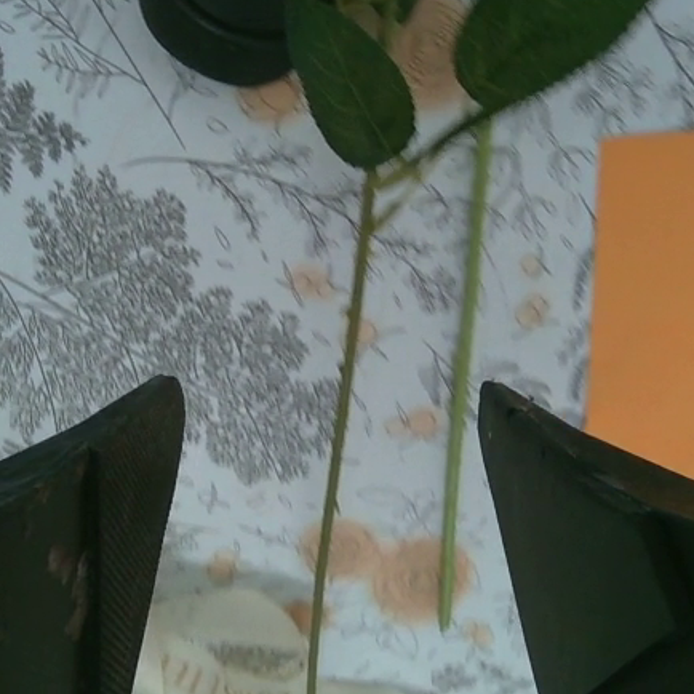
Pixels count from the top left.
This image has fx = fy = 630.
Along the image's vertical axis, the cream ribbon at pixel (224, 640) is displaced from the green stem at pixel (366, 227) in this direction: down.
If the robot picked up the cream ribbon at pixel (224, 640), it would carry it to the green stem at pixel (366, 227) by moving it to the right in the frame.
